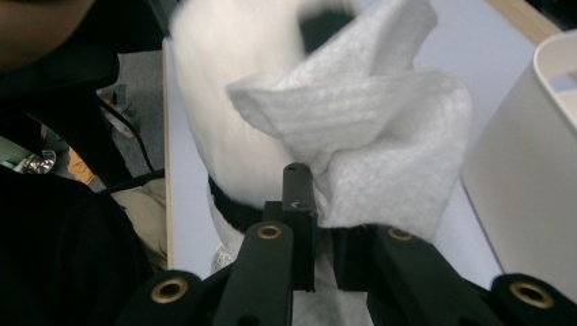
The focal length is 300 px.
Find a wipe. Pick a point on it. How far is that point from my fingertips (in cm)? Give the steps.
Where the fingertips would meet: at (311, 185), depth ≈ 11.2 cm
Wipe: at (368, 117), depth ≈ 8.2 cm
Forward = object depth - fingertip depth = 8.2 - 11.2 = -3.0 cm
Right of the fingertips ≈ 1.3 cm
Down from the fingertips ≈ -2.1 cm
Total distance = √(forward² + right² + down²) = √((-3.0)² + 1.3² + (-2.1)²) = 3.9 cm
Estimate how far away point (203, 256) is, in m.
0.296
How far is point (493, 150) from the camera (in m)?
0.244
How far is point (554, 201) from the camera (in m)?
0.187
